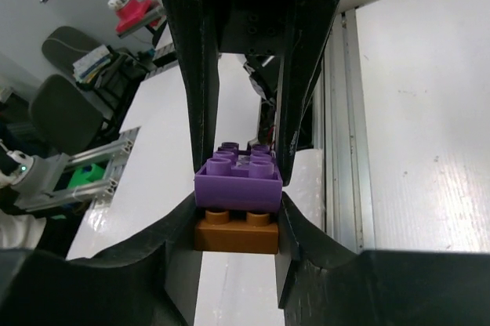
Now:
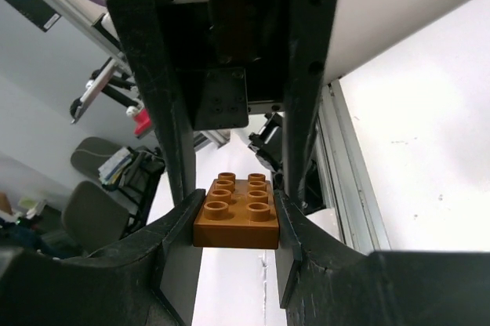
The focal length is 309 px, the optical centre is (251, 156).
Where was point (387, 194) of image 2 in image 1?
[380, 146]
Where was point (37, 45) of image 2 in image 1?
out of view
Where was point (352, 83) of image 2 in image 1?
[368, 16]
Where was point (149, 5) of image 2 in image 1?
moved
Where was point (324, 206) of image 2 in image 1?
[312, 146]
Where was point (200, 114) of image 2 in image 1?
moved
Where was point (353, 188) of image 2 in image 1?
[345, 132]
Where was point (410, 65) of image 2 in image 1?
[440, 7]
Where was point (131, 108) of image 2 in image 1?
out of view
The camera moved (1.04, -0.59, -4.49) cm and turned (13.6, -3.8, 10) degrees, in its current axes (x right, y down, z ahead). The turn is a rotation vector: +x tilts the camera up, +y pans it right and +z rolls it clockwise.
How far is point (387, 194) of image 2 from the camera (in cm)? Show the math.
Match in image 1: (380, 146)
Lens distortion: small
Without the rotation = (380, 146) rotated by (-13.6, 3.8, -10) degrees = (409, 195)
Shift in x = 409 - 387 = 22 px
Pixels from centre = 409 - 251 = 158 px
Depth = (focal length * move right - pixels from centre * move ahead) / shift = (309 * 1.04 - 158 * (-4.49)) / 22 = (321.36 - (-709.42)) / 22 = 1030.78 / 22 = 46.9 cm
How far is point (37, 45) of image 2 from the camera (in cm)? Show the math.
Match in image 1: out of view, so can't triangulate
Depth: about 225.1 cm
